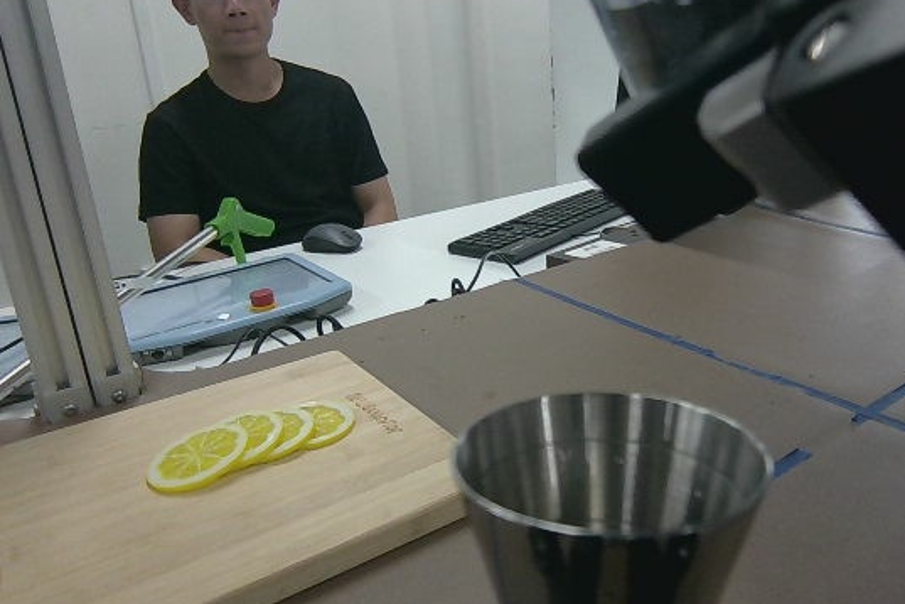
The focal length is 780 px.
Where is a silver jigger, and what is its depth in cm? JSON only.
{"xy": [612, 503], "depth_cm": 18.0}
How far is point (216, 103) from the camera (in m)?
1.580
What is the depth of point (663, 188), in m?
0.124
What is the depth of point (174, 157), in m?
1.545
